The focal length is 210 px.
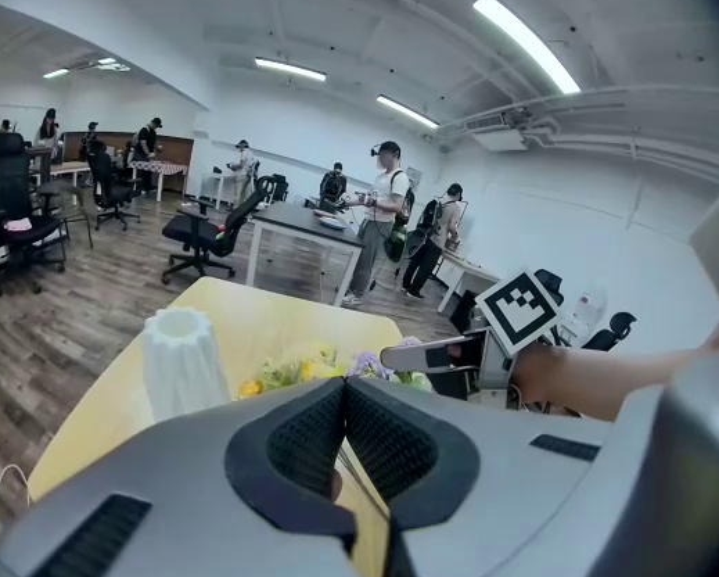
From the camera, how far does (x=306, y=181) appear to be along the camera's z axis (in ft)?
15.90

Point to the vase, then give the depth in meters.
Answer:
(182, 359), 0.106 meters

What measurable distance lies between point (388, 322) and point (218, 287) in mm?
542

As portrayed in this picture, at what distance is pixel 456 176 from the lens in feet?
15.60

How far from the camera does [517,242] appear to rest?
3087 mm

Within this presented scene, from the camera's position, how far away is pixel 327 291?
2442 mm

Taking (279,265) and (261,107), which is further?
(261,107)

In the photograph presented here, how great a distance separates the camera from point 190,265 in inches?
63.08

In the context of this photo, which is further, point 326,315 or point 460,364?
point 326,315

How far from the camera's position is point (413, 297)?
3.27m

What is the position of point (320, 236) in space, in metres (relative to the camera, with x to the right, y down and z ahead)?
(-0.263, -0.355, 1.383)

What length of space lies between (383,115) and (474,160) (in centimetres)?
253.1

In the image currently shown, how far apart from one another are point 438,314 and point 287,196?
4.48 meters

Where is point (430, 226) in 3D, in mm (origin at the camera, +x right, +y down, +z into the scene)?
(1003, -859, 2816)

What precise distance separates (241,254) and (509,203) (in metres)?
4.58

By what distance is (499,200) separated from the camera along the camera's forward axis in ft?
11.48

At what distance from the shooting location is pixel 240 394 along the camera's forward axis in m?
0.28

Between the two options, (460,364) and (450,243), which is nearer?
(460,364)
